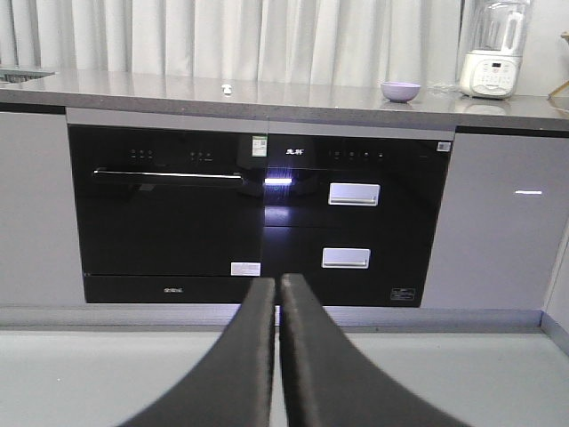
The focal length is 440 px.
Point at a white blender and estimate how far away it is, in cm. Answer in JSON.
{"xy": [492, 61], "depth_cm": 167.3}
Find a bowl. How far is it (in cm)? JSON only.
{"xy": [396, 91], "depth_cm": 145.9}
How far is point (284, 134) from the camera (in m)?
1.351
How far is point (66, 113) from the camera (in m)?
1.279
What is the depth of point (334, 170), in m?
1.405
